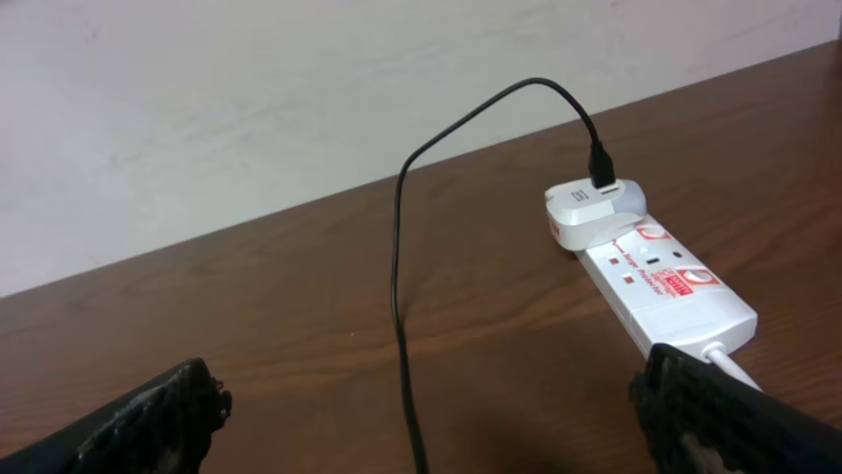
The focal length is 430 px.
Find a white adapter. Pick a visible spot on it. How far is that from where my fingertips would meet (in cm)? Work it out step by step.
Where the fingertips would meet: pixel (416, 392), depth ≈ 9.5 cm
White adapter: pixel (595, 215), depth ≈ 31.2 cm
Ahead = object depth − fingertip depth = 31.2 − 9.5 = 21.7 cm
Right of the fingertips ≈ 13.1 cm
Down from the fingertips ≈ -4.9 cm
Total distance = √(ahead² + right² + down²) = √(21.7² + 13.1² + (-4.9)²) = 25.8 cm
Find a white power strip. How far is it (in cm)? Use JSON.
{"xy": [676, 307], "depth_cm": 25.6}
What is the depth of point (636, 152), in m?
0.46
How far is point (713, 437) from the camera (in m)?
0.07
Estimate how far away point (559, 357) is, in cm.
28.1
